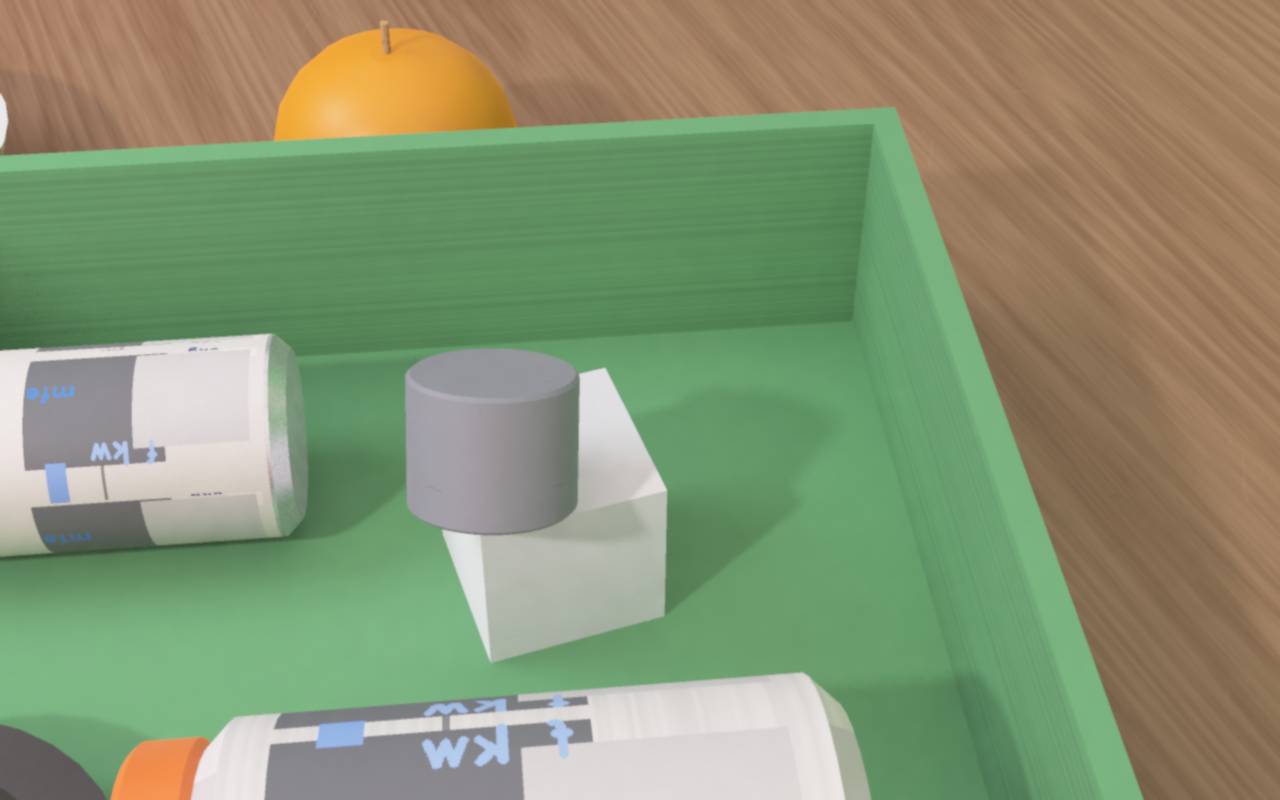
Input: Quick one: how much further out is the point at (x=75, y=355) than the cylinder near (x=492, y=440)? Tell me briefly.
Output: 0.066 metres, approximately.
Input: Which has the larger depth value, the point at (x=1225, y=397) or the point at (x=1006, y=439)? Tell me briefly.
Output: Farther: the point at (x=1225, y=397)
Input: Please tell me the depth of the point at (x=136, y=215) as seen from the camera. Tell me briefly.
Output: Maybe 0.500 metres.
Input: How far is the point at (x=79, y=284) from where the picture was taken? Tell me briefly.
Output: 0.514 metres from the camera.
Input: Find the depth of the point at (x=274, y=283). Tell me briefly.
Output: About 0.521 metres from the camera.
